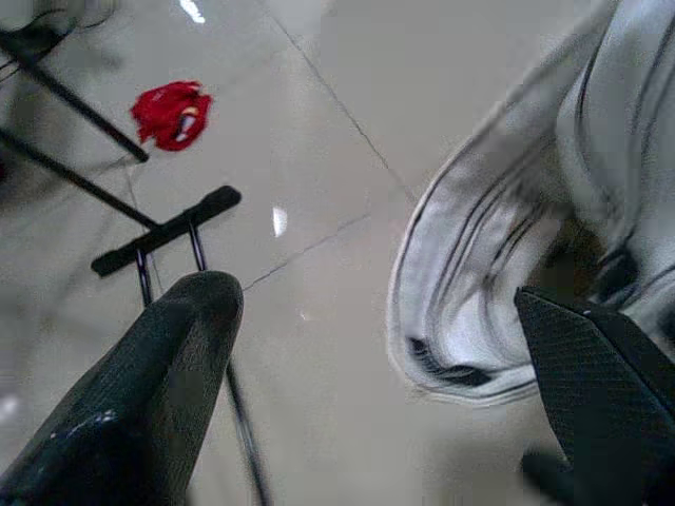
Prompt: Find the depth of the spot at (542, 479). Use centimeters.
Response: 61.9 centimeters

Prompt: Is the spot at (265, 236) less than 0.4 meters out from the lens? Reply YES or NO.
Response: NO

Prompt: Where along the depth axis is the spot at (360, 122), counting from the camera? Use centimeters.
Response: 95.9 centimeters

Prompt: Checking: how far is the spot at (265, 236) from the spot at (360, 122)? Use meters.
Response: 0.332 meters

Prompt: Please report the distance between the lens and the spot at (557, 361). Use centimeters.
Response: 8.6 centimeters

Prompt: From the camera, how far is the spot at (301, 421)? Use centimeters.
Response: 77.1 centimeters

